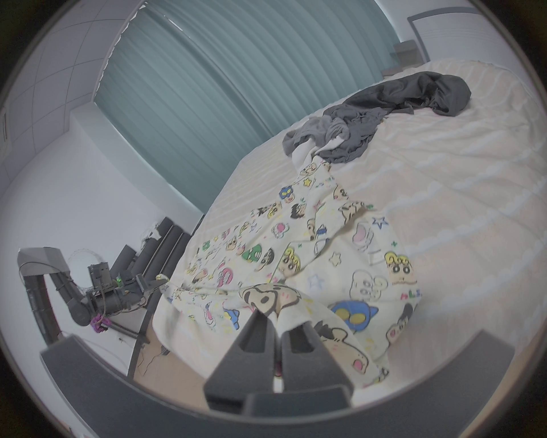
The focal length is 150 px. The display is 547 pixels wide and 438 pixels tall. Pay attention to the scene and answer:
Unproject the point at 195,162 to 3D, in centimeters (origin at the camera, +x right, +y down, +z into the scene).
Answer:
(-101.7, -73.5, 172.4)

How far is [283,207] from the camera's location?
0.350 metres

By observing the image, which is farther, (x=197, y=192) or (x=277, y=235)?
(x=197, y=192)

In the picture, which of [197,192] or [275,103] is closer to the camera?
[275,103]

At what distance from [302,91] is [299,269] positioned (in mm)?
1501

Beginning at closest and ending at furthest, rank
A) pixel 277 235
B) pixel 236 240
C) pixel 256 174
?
pixel 277 235
pixel 236 240
pixel 256 174

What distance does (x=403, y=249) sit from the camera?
14.3 centimetres

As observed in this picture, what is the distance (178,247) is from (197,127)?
155.5 centimetres

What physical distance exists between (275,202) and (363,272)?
255 mm

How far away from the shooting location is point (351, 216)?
0.198m

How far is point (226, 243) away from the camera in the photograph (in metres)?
0.404

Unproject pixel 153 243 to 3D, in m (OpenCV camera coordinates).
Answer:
(-1.540, 0.312, 1.563)

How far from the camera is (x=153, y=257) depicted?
1.484 metres

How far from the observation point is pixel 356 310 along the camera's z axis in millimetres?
125

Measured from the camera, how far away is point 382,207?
7.77 inches

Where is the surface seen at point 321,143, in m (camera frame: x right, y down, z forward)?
(0.133, -0.209, 0.368)

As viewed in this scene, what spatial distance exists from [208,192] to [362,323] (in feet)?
7.539

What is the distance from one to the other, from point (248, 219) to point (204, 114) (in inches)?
61.44

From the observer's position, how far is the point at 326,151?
37.4 centimetres

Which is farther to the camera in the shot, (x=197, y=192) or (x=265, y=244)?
(x=197, y=192)

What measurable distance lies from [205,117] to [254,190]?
1379 mm

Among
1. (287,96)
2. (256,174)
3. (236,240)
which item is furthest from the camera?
(287,96)

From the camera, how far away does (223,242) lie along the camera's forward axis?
448 mm
